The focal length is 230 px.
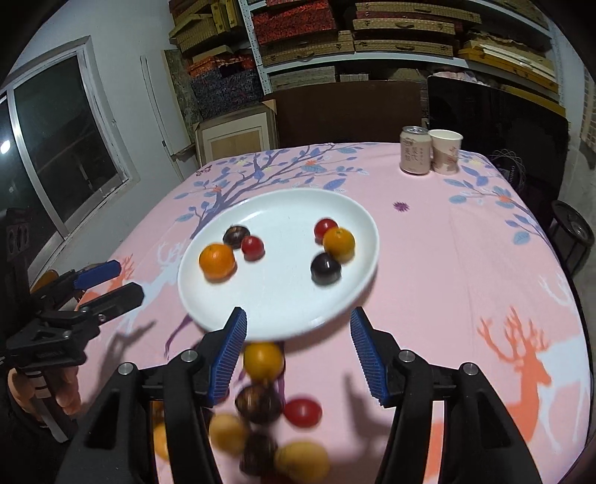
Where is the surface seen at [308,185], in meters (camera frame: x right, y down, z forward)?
(0.018, -0.133, 0.436)

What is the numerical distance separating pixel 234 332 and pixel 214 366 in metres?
0.025

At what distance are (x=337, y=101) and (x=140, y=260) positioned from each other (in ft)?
3.945

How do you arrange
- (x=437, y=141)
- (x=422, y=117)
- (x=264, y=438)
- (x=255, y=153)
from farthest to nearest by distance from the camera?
(x=422, y=117) > (x=255, y=153) > (x=437, y=141) > (x=264, y=438)

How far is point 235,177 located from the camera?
0.535m

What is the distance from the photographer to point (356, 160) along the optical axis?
48.0 cm

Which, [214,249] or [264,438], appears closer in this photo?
[264,438]

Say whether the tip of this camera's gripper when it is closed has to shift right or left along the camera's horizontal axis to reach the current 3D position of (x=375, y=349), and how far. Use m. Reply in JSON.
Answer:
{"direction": "right", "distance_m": 0.029}

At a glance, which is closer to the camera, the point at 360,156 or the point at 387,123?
the point at 360,156

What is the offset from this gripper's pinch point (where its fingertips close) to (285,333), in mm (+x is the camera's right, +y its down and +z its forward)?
(-13, 30, 57)

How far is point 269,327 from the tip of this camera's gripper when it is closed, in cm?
10.6

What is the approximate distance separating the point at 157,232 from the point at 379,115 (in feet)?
3.864

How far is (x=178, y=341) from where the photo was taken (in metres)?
0.237

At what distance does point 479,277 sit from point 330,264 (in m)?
0.186

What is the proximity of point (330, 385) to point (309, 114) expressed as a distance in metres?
1.325

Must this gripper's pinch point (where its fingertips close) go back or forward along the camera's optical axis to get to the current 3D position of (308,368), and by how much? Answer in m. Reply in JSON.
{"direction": "forward", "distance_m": 0.066}

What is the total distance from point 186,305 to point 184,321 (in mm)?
49

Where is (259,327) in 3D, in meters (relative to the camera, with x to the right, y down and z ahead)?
(-0.041, 0.076, 0.226)

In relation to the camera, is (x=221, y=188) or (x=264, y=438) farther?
(x=221, y=188)

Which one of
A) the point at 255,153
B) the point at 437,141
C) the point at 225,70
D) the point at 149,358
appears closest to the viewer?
the point at 149,358

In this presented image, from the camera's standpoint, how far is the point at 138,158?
3.578 ft

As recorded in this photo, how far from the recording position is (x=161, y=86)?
3.380 ft

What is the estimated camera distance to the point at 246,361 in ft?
0.594

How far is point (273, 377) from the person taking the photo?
181 mm

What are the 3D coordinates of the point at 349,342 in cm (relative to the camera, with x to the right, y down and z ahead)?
(4.8, 8.5, 20.5)

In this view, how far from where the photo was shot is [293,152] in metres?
0.582

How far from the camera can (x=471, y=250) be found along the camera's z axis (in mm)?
242
